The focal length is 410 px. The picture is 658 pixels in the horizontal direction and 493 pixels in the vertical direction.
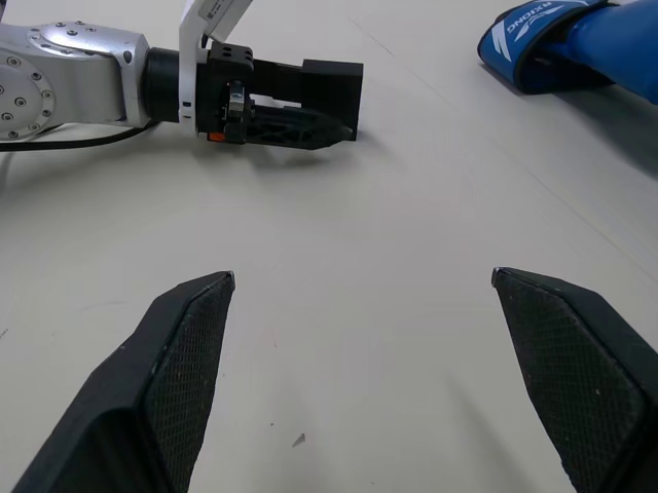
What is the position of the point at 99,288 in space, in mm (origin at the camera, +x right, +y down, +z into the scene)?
(-120, 22, 217)

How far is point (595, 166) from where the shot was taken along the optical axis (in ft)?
1.027

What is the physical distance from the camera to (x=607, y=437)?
64 millimetres

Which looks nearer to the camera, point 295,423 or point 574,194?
point 295,423

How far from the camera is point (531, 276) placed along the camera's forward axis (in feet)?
0.302

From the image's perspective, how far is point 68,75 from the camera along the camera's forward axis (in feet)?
0.796

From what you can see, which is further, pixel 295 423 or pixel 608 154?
pixel 608 154

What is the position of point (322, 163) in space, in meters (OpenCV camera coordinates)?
(-0.001, -0.061, 0.296)

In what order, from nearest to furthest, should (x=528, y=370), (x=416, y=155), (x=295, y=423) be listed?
(x=528, y=370), (x=295, y=423), (x=416, y=155)

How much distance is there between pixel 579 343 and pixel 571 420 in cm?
1.5

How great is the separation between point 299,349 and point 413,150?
0.624 feet

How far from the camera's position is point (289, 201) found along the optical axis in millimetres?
268

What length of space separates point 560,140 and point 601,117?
0.211 feet

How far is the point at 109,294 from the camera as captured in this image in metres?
0.214

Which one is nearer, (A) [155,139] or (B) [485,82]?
(A) [155,139]

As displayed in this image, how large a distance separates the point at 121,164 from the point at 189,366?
255 mm

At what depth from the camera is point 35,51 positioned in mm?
232

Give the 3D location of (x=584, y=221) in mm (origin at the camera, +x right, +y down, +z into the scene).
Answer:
(175, -17, 270)

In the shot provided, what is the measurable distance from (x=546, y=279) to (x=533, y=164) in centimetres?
25.9

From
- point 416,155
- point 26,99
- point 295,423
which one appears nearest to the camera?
point 295,423

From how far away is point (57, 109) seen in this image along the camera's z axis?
25.2cm

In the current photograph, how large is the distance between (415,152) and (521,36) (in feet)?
0.522

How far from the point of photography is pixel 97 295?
21.3 cm
